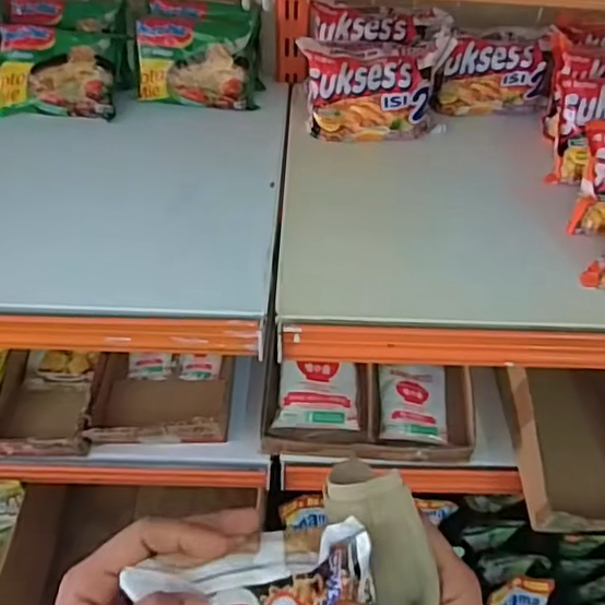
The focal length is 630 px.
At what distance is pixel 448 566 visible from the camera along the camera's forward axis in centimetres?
36.8

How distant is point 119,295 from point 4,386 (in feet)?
1.02

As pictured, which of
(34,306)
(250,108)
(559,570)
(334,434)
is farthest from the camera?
(559,570)

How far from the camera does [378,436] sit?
848 millimetres

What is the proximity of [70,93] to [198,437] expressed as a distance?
1.476 feet

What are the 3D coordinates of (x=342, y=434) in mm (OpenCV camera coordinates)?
(53, 160, 856)

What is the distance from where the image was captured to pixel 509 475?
86.6cm

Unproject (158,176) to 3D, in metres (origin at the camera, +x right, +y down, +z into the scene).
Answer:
(-0.155, -0.140, 0.674)

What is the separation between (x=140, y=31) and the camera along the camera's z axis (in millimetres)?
662

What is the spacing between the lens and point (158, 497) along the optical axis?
51.70 inches

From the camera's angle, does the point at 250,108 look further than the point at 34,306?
Yes

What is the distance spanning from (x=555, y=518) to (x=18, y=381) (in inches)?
27.92

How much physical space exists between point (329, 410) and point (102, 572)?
1.819 ft

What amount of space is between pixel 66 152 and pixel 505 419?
2.142 ft

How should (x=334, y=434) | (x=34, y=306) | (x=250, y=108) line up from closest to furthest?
(x=34, y=306), (x=250, y=108), (x=334, y=434)

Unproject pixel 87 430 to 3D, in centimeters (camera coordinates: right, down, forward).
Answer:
(-26.3, 14.7, 83.4)

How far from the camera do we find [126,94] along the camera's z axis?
0.71 metres

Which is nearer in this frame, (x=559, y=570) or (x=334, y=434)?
(x=334, y=434)

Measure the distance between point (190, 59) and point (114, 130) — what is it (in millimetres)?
116

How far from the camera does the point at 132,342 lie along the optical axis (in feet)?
1.91

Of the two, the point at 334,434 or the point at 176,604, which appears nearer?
the point at 176,604

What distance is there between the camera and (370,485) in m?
0.35

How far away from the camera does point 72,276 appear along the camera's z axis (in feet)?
2.10
